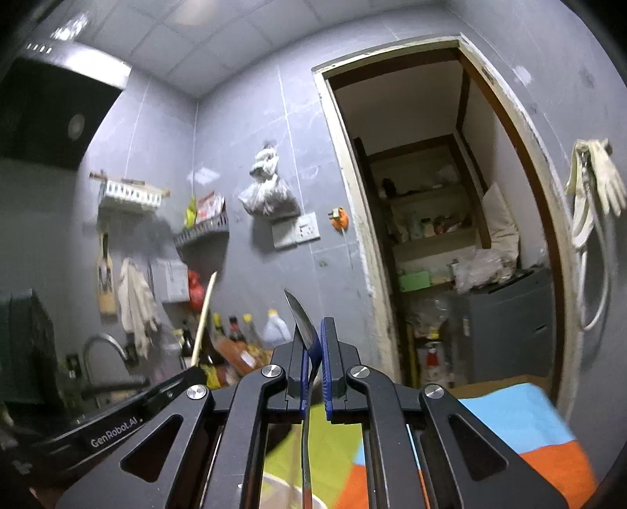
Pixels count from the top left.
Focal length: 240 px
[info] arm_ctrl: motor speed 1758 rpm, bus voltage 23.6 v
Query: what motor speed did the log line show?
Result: 1758 rpm
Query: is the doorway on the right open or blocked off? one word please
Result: open
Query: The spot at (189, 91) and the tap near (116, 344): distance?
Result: About 142.6 centimetres
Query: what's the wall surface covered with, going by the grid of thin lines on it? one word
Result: tiles
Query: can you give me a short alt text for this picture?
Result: a gripper in a grey-tiled kitchen, with bottles and hanging items on the left and a doorway to a cluttered storage area on the right.
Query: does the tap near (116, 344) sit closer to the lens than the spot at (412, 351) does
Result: Yes
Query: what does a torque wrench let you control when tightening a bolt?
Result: how much torque is applied
